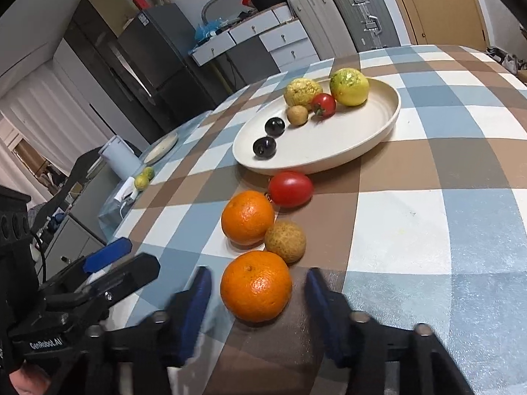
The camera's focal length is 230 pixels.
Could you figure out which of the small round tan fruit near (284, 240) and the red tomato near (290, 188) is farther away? The red tomato is more distant.
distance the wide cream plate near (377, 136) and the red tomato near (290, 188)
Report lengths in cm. I'd say 9 centimeters.
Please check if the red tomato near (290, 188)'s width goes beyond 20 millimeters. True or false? true
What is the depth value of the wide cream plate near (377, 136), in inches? I'd estimate 6 inches.
